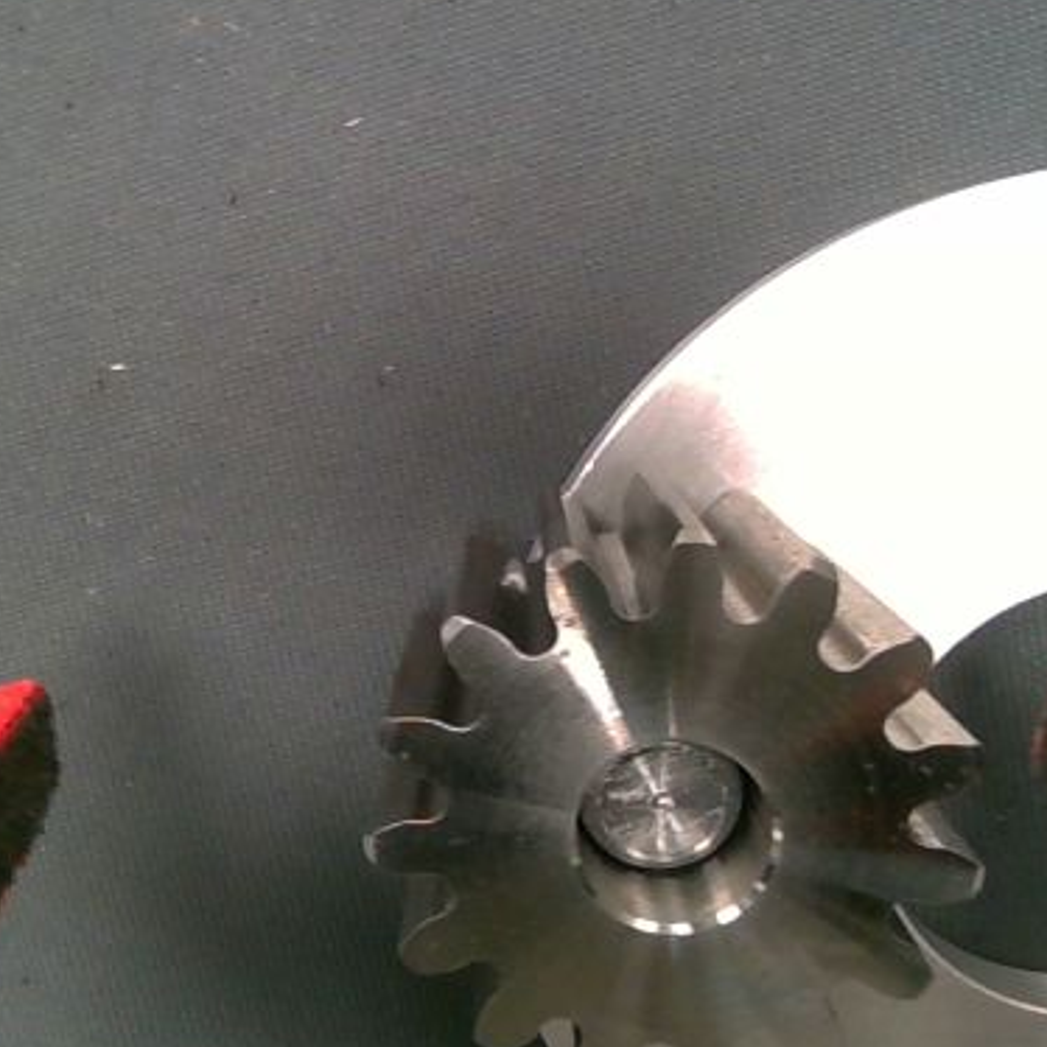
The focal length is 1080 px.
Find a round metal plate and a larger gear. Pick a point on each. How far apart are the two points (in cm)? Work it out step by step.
Round metal plate: pixel (1042, 382), depth ≈ 11.0 cm
Larger gear: pixel (667, 830), depth ≈ 9.0 cm
Difference in the image plane ≈ 5.7 cm
Depth difference = 11.0 - 9.0 = 2.0 cm
Straight-line distance = sqrt(difference in the image plane^2 + depth difference^2) = sqrt(5.7^2 + 2.0^2) = 6.0 cm
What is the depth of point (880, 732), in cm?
8.2
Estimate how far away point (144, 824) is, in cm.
12.8
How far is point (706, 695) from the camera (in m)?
0.083
